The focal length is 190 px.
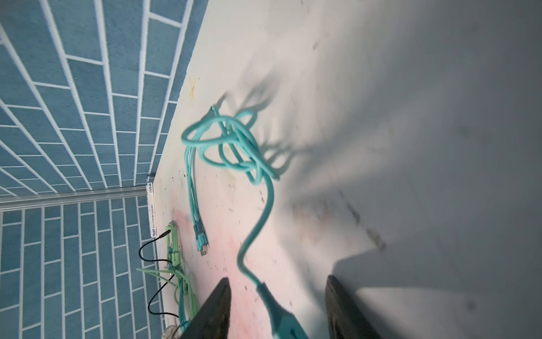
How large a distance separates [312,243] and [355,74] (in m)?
0.081

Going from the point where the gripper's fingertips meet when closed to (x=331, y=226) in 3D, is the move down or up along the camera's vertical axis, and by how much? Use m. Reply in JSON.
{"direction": "up", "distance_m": 0.027}

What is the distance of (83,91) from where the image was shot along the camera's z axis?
296 millimetres

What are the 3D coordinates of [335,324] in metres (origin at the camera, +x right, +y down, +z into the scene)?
(0.024, 0.056, 0.078)

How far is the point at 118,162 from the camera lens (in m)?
0.537

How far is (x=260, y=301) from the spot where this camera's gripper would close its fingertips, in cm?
7.3

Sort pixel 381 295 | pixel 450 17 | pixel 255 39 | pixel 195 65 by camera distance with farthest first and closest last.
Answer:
pixel 195 65
pixel 255 39
pixel 381 295
pixel 450 17

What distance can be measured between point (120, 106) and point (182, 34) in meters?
0.191

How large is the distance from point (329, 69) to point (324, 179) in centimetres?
5.0

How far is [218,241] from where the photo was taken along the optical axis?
0.217 metres

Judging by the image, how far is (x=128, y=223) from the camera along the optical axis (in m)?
0.711

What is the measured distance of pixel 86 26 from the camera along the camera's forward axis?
0.717 feet

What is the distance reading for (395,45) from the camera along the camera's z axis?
2.72 inches

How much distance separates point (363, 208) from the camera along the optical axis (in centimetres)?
8.2

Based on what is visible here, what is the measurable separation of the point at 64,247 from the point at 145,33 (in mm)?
733

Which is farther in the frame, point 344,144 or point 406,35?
point 344,144

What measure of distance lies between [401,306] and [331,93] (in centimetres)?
8.7

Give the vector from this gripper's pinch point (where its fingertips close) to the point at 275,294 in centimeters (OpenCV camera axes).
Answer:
(0.1, 2.8, 4.2)

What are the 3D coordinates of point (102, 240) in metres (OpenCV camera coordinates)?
(-0.600, 0.204, 0.659)

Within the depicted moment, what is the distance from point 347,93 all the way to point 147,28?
28.1cm

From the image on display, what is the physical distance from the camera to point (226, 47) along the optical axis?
0.169 metres

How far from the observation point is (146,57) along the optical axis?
0.894 ft

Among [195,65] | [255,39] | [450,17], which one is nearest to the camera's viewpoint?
[450,17]

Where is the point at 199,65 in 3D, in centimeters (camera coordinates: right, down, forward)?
(-9.1, -12.4, 22.7)

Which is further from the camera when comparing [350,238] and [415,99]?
[350,238]

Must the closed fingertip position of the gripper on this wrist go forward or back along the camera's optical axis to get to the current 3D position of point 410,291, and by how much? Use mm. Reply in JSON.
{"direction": "back", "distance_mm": 24}
